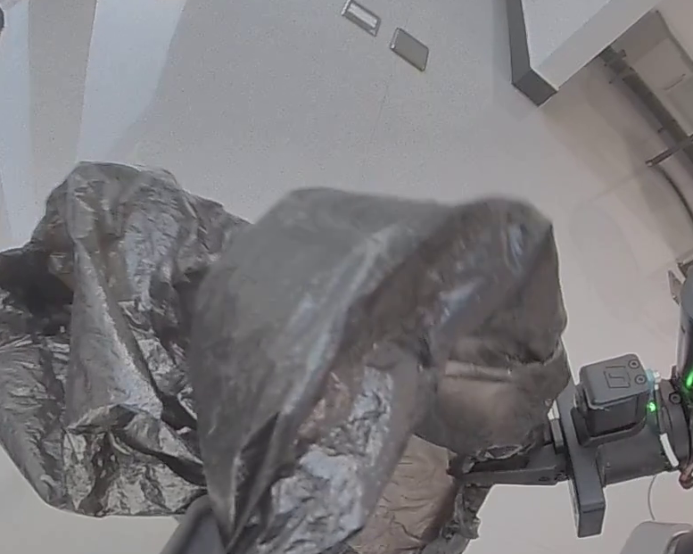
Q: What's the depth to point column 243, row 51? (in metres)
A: Its depth is about 0.917m.
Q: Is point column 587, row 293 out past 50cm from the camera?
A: yes
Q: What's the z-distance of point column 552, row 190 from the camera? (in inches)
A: It's about 56.3in away.
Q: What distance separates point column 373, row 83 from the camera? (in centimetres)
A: Around 111.9cm.
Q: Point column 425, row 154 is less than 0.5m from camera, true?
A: no
